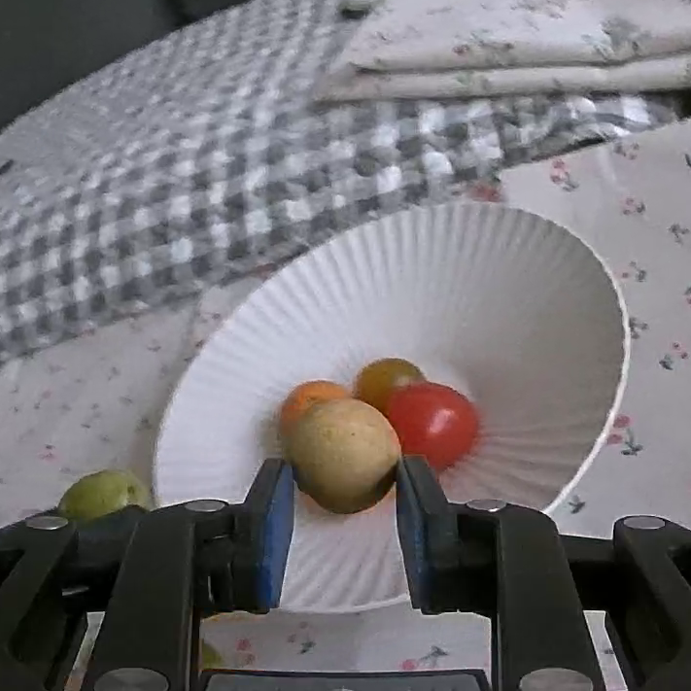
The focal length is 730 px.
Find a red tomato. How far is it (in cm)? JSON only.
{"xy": [432, 419], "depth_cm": 28.1}
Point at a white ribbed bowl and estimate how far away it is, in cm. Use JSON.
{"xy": [498, 300], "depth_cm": 32.7}
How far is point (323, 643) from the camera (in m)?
0.264
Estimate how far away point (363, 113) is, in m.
0.468
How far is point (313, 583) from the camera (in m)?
0.247
